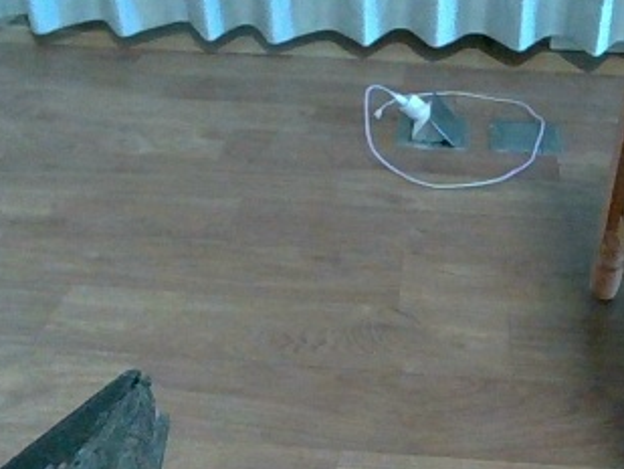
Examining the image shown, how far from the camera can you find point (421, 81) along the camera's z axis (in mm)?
1618

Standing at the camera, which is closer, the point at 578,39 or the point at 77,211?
the point at 77,211

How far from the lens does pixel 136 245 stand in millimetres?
1141

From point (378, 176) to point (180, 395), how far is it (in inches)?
21.33

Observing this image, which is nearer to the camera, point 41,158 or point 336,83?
point 41,158

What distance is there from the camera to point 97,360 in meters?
0.945

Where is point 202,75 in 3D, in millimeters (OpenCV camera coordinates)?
(-215, -318, 1655)

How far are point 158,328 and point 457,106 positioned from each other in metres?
0.786

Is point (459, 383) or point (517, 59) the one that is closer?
point (459, 383)

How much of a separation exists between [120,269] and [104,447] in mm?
1037

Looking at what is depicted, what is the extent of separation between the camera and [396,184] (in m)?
1.264

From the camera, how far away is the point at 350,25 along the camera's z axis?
68.50 inches

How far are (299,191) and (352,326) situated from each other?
0.342 m

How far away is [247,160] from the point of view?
4.427 ft

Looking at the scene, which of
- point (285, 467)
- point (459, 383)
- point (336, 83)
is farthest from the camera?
point (336, 83)

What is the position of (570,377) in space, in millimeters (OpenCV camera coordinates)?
(291, 160, 878)

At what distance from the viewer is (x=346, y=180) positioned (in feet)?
4.203

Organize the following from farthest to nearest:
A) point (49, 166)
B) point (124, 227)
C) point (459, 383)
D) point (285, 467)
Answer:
1. point (49, 166)
2. point (124, 227)
3. point (459, 383)
4. point (285, 467)

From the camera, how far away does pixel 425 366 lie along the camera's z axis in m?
0.906

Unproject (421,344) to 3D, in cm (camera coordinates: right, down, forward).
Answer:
(12.9, 12.9, 94.0)

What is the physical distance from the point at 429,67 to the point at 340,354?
0.919 m

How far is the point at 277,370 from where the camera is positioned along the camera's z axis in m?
0.916

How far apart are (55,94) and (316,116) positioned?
1.670 ft
